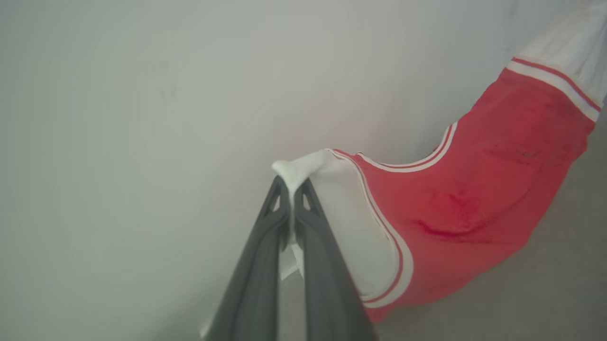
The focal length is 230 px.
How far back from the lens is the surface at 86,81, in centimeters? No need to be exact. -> 25 centimeters.
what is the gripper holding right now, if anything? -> it's pinching a white bit of the red and white fabric.
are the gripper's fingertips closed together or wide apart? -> they're closed together at the tips.
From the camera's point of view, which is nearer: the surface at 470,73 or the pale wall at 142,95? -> The pale wall at 142,95.
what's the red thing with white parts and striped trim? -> a piece of clothing, likely a shirt
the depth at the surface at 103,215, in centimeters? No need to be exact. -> 33 centimeters.
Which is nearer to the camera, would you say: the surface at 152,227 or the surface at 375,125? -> The surface at 152,227.
